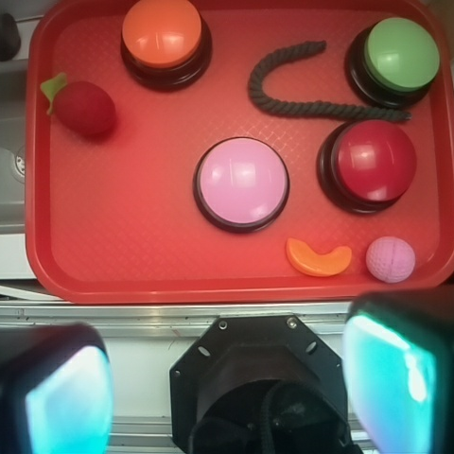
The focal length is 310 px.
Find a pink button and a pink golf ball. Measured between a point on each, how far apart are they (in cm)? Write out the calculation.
Pink button: pixel (241, 183), depth ≈ 26.2 cm
Pink golf ball: pixel (390, 259), depth ≈ 25.9 cm
Difference across the image ≈ 14.1 cm
Depth difference = 26.2 - 25.9 = 0.3 cm
Distance = √(difference across the image² + depth difference²) = √(14.1² + 0.3²) = 14.1 cm
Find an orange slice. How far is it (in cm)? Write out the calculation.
Location: (318, 259)
Edge pixels: (287, 255), (350, 264)
Size in the image = √((350 - 287)² + (264 - 255)²) = 64 px
True size ≈ 5.9 cm
Distance from the camera = focal length × true size / size in the image = 310 × 5.9 / 64 = 28.6 cm
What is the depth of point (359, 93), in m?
0.293
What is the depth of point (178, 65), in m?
0.275
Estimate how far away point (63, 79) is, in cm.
28.0
